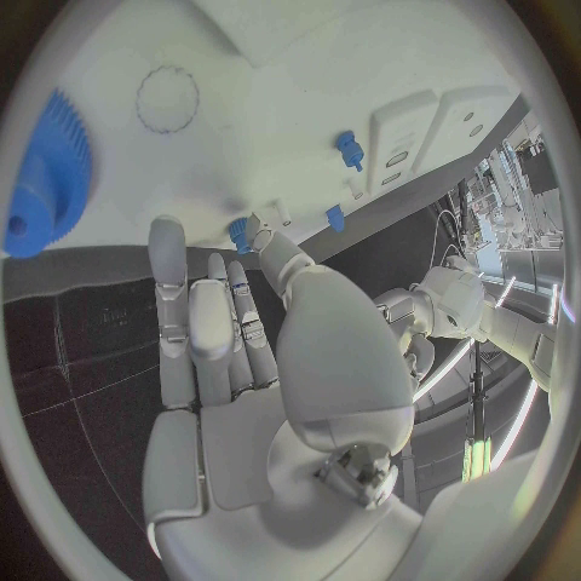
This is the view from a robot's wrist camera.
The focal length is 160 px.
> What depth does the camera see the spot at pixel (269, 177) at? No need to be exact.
10 centimetres
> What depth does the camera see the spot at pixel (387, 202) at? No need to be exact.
26 centimetres
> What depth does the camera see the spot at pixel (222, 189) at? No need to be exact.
10 centimetres
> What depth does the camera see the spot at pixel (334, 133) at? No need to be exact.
8 centimetres
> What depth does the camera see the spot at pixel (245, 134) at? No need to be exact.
7 centimetres
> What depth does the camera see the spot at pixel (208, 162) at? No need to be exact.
7 centimetres
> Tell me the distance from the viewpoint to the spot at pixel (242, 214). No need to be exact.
13 centimetres
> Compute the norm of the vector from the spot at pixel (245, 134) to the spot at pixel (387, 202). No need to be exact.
30 centimetres
